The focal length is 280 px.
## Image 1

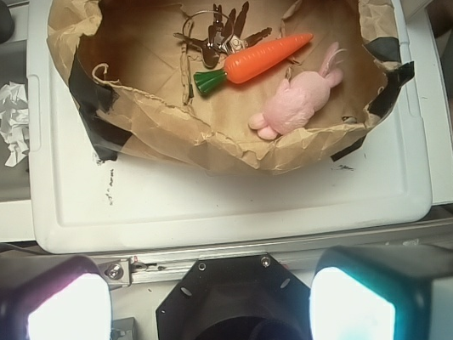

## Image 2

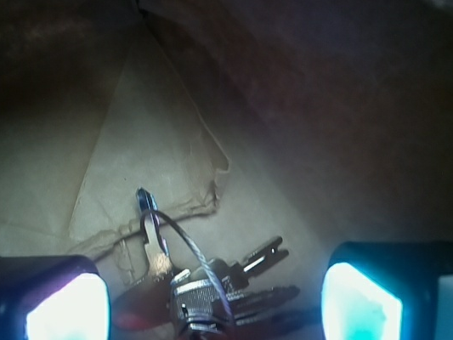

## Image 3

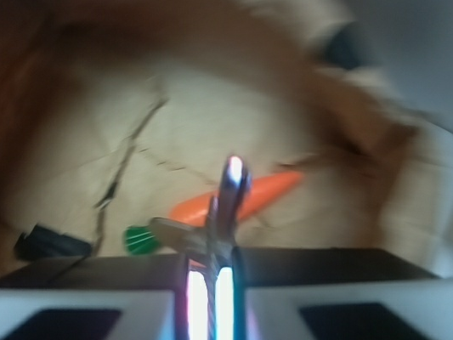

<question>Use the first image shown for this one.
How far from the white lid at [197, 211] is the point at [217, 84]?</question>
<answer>5.1in.</answer>
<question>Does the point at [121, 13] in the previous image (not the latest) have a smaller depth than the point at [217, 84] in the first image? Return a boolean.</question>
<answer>True</answer>
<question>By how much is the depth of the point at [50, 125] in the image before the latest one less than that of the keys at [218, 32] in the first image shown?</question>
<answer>7.2in.</answer>
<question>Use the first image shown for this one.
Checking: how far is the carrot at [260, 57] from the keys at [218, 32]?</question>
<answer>2.3in.</answer>
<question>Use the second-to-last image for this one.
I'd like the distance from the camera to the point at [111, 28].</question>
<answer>4.9in.</answer>
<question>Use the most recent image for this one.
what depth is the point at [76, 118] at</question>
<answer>7.8in.</answer>
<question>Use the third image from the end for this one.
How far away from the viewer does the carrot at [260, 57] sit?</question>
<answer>10.8in.</answer>
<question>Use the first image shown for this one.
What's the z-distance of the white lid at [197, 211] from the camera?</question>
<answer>10.9in.</answer>
